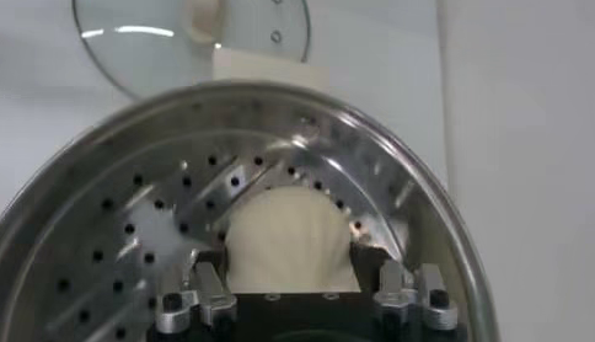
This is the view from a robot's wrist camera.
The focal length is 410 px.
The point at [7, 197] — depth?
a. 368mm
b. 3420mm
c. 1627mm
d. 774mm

a

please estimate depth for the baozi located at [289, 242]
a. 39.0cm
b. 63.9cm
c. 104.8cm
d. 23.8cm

d

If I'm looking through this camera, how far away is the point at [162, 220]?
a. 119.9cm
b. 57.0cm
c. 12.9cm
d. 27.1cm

d

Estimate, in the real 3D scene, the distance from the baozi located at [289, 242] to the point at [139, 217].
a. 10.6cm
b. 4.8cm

a

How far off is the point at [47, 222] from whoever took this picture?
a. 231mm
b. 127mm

a

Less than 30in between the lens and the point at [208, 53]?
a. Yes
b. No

a

